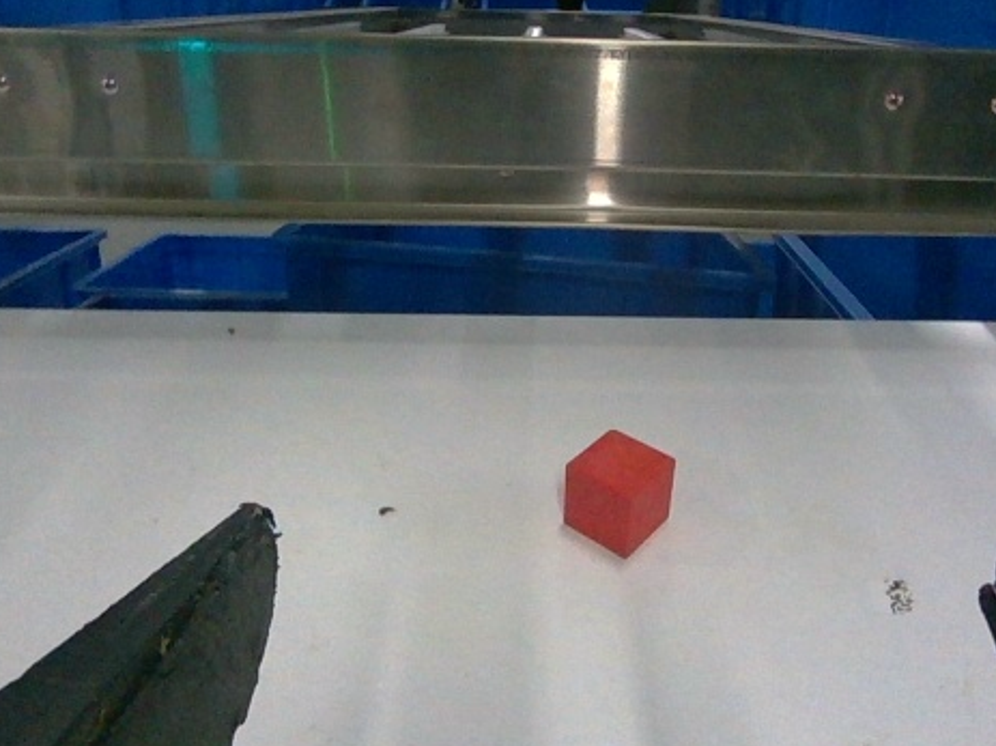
Depth of the block from the viewer?
35.9 centimetres

Would a 2.4 centimetres slot accommodate the block widthwise?
no

